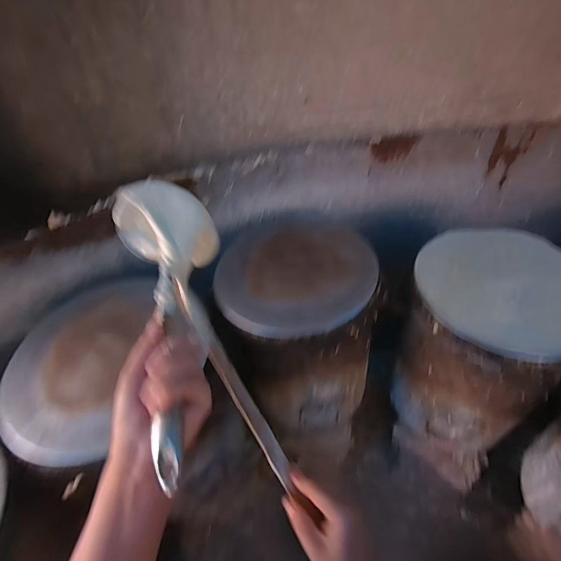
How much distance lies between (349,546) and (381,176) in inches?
47.90

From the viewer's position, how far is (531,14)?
78.1 cm

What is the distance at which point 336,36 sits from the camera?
0.88 meters

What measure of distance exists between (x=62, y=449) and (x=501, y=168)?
4.246ft

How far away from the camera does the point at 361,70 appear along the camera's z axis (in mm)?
914

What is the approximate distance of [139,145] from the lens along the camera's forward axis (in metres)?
1.08

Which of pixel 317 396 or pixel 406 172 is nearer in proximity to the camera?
pixel 317 396

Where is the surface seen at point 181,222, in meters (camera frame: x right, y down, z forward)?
(-0.120, -0.071, 0.429)

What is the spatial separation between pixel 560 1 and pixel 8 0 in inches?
50.41

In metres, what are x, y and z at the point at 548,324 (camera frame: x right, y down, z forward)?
(0.521, 0.084, 0.656)

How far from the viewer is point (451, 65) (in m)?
0.88

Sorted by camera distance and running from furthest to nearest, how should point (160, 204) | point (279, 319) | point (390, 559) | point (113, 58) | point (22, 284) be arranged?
point (390, 559) → point (113, 58) → point (22, 284) → point (279, 319) → point (160, 204)

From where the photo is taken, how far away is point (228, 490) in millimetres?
1240

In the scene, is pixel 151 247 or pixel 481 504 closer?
pixel 151 247

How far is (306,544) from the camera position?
386 mm

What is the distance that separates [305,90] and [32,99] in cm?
75.0

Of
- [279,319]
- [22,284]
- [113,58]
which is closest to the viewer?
[279,319]

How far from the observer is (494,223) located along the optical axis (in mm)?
1136

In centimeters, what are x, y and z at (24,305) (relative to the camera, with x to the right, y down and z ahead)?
(-57.4, 5.6, 80.8)

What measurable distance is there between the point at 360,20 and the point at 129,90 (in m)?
0.64

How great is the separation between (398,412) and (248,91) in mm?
1030

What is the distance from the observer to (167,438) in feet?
0.87

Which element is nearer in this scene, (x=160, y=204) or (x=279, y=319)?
(x=160, y=204)
